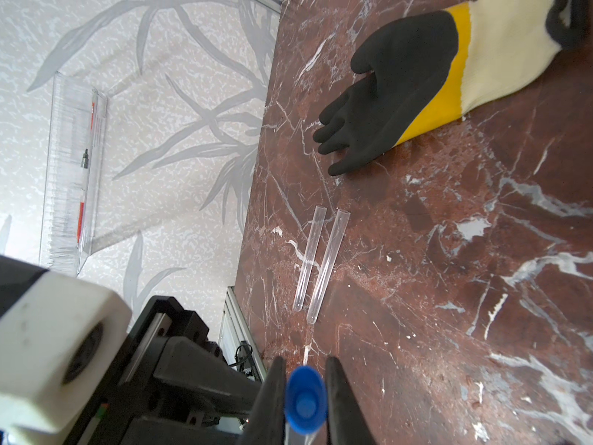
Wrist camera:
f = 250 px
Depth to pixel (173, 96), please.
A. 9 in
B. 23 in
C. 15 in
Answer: B
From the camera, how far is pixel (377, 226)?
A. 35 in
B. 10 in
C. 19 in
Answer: B
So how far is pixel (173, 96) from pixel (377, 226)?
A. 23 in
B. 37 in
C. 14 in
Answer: A
